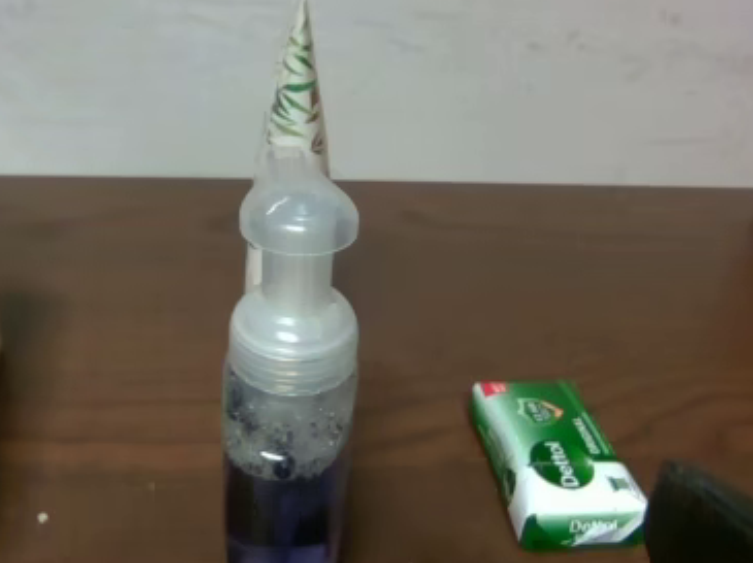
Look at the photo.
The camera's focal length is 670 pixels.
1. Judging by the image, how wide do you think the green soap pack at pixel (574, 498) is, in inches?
2.1
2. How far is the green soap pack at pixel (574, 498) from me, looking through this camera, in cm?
28.1
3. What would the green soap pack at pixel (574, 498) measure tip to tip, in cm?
8.4
